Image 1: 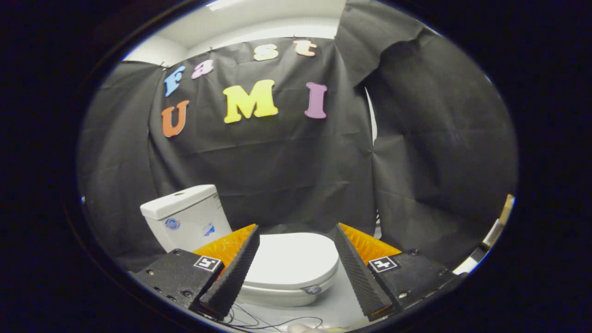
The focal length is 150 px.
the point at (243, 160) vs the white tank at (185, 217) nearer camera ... white tank at (185, 217)
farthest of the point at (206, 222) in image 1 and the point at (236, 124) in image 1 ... point at (236, 124) in image 1
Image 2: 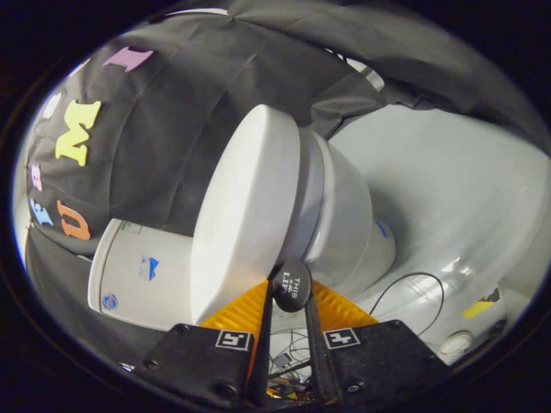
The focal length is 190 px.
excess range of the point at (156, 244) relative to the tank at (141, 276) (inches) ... 4.3
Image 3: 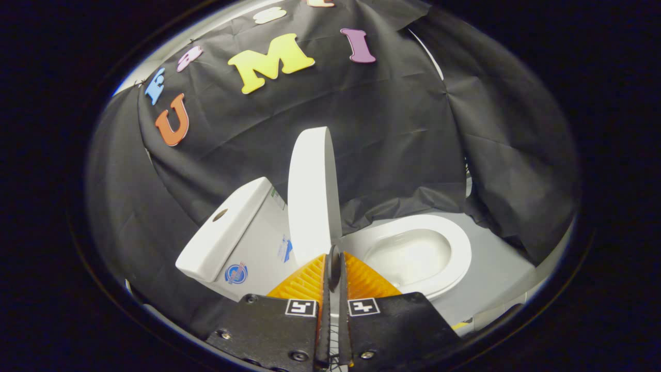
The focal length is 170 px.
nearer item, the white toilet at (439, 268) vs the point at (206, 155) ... white toilet at (439, 268)
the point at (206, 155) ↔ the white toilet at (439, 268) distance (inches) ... 47.3
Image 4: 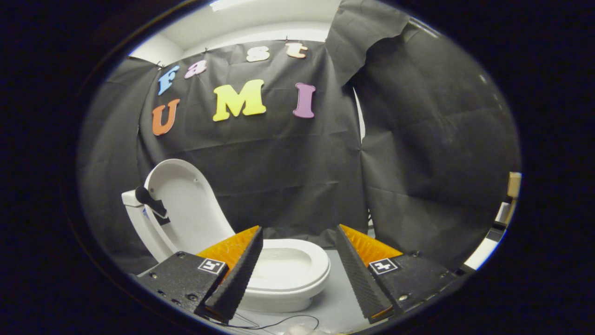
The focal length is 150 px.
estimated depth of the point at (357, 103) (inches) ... 34.6
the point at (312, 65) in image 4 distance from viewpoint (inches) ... 35.9
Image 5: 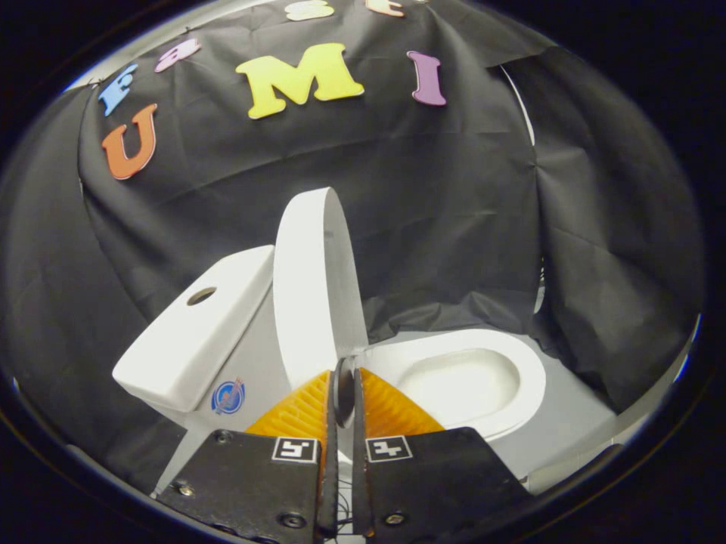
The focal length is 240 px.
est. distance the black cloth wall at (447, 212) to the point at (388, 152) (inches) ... 14.6
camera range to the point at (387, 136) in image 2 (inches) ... 21.2
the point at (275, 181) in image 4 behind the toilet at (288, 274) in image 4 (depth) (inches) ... 25.0
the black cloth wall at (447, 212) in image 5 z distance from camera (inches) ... 36.8
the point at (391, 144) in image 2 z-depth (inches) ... 20.0
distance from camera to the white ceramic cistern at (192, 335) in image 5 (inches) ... 7.0
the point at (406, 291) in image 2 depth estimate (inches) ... 10.6
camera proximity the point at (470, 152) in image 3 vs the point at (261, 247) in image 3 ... point at (261, 247) in image 3
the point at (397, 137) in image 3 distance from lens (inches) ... 34.9
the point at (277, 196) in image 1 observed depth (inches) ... 43.3
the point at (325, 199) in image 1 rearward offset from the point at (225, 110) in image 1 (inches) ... 9.3
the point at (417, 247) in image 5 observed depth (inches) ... 39.8
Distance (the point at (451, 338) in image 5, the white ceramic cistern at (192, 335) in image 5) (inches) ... 19.6
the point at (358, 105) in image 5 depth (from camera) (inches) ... 24.8
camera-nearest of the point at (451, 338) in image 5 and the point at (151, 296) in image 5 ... point at (451, 338) in image 5
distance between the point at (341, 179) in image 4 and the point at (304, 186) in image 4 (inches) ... 10.7
